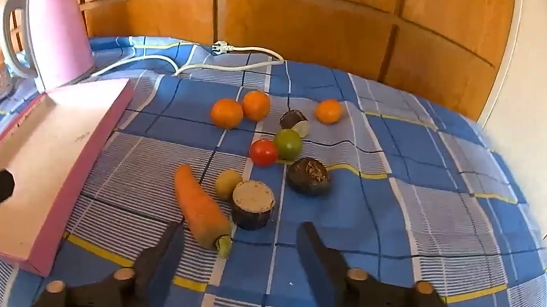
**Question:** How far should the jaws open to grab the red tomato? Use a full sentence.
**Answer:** The real width of the red tomato is roughly 2.8 centimetres.

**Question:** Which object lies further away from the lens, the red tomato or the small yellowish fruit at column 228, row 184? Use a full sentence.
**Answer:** Of the two, the red tomato and the small yellowish fruit at column 228, row 184, the farther is the red tomato.

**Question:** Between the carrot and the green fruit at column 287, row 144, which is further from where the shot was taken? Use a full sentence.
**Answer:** Comparing how far the green fruit at column 287, row 144 and the carrot are from the camera, the farther is the green fruit.

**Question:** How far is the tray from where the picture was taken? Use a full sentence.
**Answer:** By my estimate, the tray is 23.4 centimetres from the camera.

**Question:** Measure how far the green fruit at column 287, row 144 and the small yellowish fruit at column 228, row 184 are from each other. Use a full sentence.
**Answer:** A string stretched from the green fruit at column 287, row 144 to the small yellowish fruit at column 228, row 184 would measure 8.3 centimetres.

